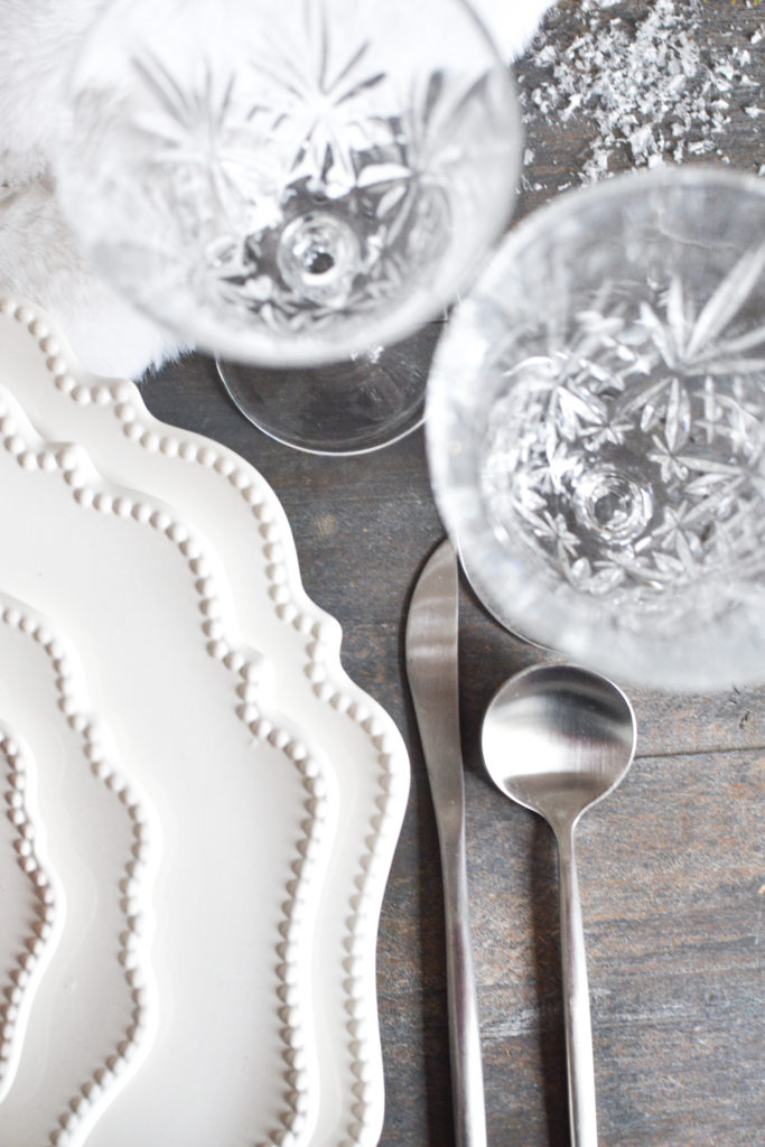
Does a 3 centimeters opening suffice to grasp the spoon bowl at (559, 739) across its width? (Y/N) N
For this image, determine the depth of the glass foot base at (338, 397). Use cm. Depth: 42.8 centimeters.
